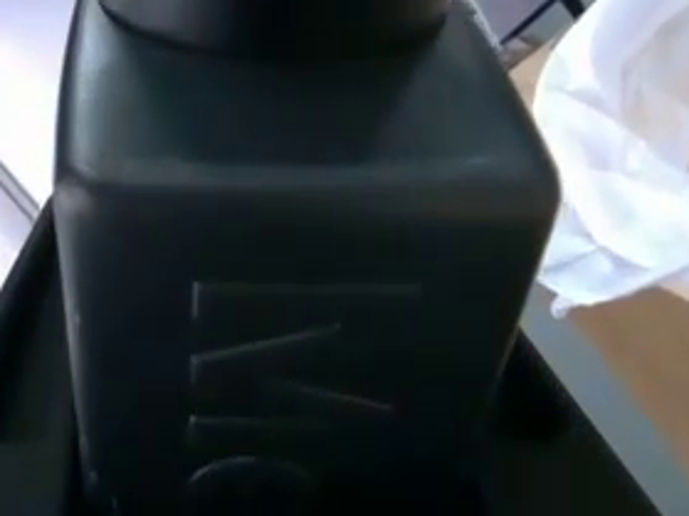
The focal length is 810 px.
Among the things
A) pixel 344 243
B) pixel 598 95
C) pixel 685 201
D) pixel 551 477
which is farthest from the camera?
pixel 598 95

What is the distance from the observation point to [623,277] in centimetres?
40.2

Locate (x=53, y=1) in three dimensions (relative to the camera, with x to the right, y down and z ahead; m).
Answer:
(-1.317, -1.167, 3.456)

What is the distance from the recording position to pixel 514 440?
0.09 m

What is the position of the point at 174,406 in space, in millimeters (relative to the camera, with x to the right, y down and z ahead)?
(-14, 12, 66)

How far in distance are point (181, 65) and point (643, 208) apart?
413 millimetres

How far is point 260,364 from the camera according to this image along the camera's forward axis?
6.5cm

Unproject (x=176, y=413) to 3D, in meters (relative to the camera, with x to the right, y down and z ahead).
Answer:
(-0.014, 0.013, 0.067)

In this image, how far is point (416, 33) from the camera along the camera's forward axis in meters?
0.07

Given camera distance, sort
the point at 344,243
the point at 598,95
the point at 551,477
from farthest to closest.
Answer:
the point at 598,95, the point at 551,477, the point at 344,243

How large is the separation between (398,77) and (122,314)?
1.13 inches

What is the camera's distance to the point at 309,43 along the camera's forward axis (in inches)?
2.52

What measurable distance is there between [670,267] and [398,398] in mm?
342

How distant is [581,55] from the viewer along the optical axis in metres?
0.52

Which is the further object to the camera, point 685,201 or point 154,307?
point 685,201

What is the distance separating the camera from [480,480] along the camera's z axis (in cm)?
8.1

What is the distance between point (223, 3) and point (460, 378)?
0.116 ft

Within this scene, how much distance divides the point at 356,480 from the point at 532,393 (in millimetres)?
28

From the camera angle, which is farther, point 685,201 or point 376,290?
point 685,201

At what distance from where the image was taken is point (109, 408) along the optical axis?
0.216 feet

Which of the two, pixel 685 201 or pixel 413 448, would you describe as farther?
pixel 685 201

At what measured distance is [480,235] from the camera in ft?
0.20
